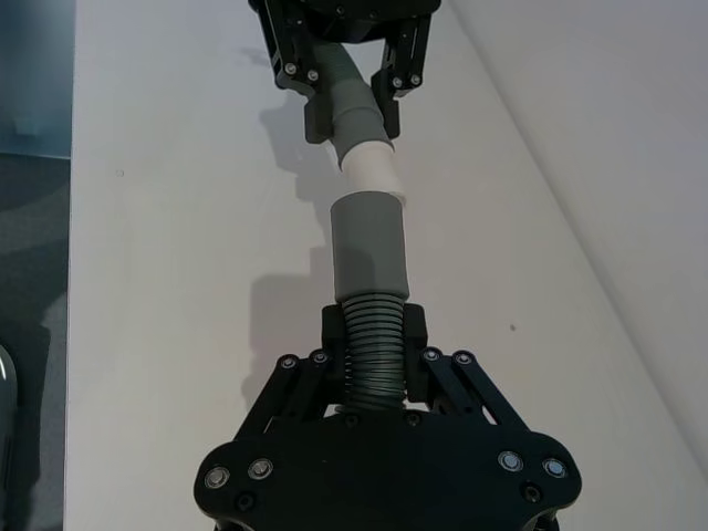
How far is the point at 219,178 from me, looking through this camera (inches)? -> 13.6in
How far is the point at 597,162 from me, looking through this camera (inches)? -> 18.7in
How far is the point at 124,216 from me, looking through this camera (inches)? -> 11.9in
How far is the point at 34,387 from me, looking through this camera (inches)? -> 41.5in
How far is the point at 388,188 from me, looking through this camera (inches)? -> 6.9in
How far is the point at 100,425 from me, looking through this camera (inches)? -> 8.9in
